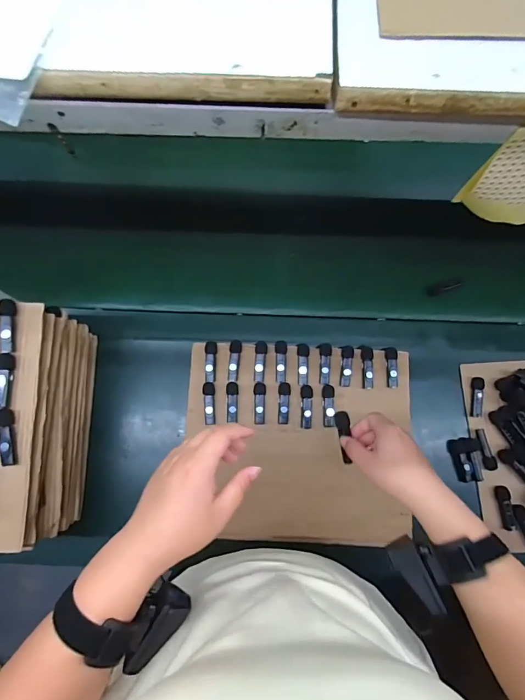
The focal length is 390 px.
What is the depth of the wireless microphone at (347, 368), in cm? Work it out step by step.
Opposite edges: (347, 345), (346, 386)
Actual span across the view ≈ 6.5 cm
Apparent span = √((347 - 346)² + (386 - 345)²) = 41 px
Depth = focal length × actual span / apparent span = 390 × 6.5 / 41 = 61.8 cm
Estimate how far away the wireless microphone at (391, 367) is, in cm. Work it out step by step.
Opposite edges: (390, 347), (392, 388)
Actual span across the view ≈ 6.6 cm
Apparent span = √((392 - 390)² + (388 - 347)²) = 41 px
Depth = focal length × actual span / apparent span = 390 × 6.6 / 41 = 62.8 cm
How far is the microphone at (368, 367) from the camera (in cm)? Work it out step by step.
Opposite edges: (366, 346), (368, 389)
Actual span across the view ≈ 6.9 cm
Apparent span = √((368 - 366)² + (389 - 346)²) = 43 px
Depth = focal length × actual span / apparent span = 390 × 6.9 / 43 = 62.6 cm
